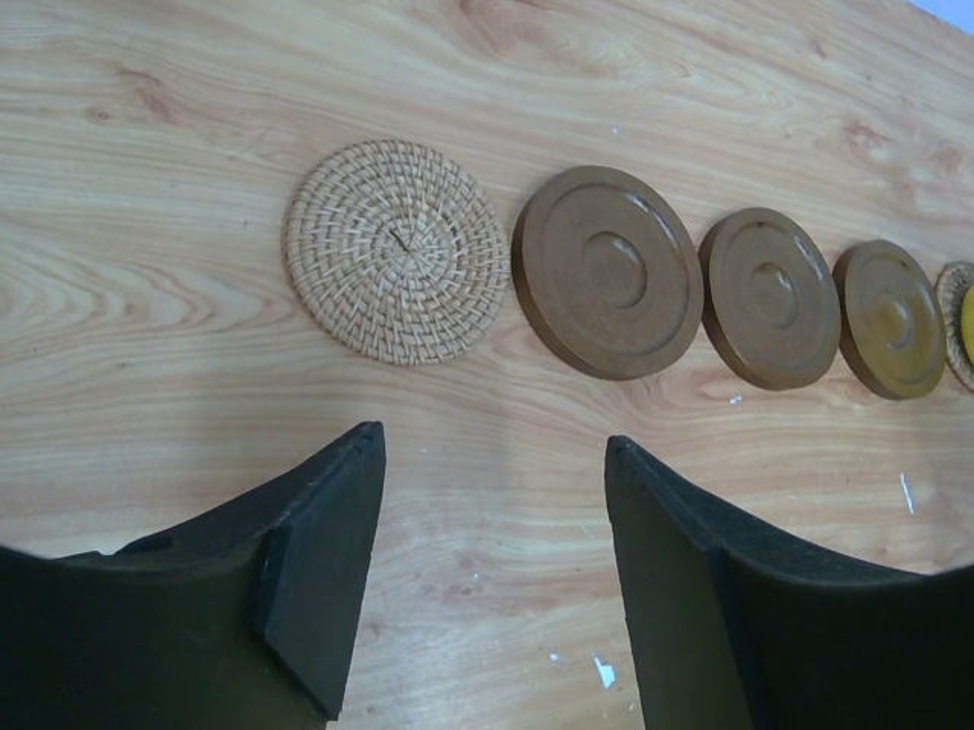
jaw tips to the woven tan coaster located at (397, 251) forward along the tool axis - 0.118 m
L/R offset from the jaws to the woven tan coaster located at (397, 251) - left: 0.044 m
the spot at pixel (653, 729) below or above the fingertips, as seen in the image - below
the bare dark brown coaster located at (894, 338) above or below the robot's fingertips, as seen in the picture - above
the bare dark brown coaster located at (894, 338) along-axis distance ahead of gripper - 0.193 m
